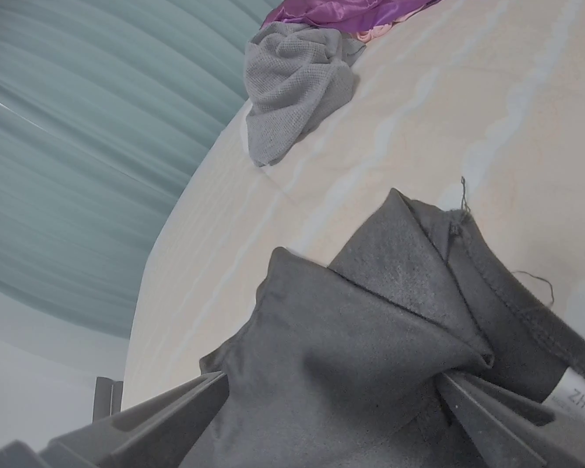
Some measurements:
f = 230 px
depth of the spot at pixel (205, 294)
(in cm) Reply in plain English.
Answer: Relative to the camera, the spot at pixel (205, 294) sits at a depth of 27.4 cm.
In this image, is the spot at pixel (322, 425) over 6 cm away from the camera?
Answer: yes
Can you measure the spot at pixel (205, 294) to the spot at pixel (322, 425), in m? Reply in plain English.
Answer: The spot at pixel (322, 425) lies at a distance from the spot at pixel (205, 294) of about 0.228 m.
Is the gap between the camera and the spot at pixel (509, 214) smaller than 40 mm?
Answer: no
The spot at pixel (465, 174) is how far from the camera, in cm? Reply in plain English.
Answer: From the viewpoint of this photo, the spot at pixel (465, 174) is 9.4 cm away.
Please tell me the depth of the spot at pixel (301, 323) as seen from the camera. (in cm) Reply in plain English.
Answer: In camera coordinates, the spot at pixel (301, 323) has a depth of 12.1 cm.
